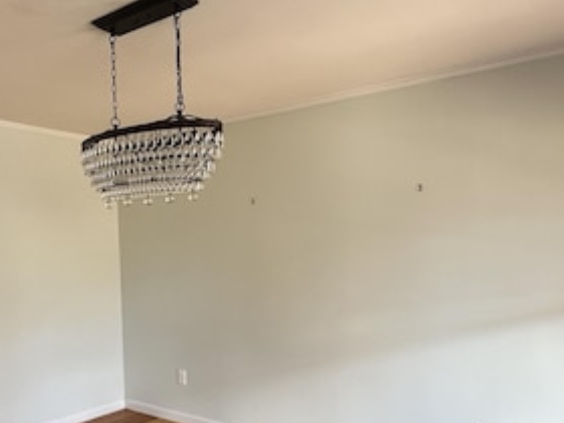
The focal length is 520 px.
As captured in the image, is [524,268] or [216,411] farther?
[216,411]

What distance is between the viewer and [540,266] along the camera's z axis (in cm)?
277

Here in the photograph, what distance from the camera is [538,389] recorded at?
2717 mm

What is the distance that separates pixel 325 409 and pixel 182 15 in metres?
2.52

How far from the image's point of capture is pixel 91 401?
418 cm

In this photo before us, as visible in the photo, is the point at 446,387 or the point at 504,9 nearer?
the point at 504,9

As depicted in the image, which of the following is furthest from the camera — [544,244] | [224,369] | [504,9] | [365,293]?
[224,369]

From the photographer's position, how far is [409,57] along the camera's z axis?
285 cm

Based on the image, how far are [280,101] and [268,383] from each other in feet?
6.39

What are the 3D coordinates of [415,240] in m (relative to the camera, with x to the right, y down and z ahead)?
(0.77, 0.20, 3.11)

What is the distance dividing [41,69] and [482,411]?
2.97 meters

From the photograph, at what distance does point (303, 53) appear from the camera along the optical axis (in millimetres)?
2710

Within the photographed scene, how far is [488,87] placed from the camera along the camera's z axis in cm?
298

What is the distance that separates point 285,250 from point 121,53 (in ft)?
5.44

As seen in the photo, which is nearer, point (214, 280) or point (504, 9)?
point (504, 9)

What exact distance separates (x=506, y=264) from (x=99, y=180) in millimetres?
2101

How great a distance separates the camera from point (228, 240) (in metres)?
3.88

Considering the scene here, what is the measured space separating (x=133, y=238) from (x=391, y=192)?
231cm

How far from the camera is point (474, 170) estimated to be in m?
2.98

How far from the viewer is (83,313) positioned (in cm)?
420

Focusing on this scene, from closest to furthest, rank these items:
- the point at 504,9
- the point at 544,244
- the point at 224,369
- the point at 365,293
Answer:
the point at 504,9 → the point at 544,244 → the point at 365,293 → the point at 224,369

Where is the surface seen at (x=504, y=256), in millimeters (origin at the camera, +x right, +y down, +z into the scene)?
(1165, 266, 2857)

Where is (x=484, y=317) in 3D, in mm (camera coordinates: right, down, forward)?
(1093, 599, 2888)
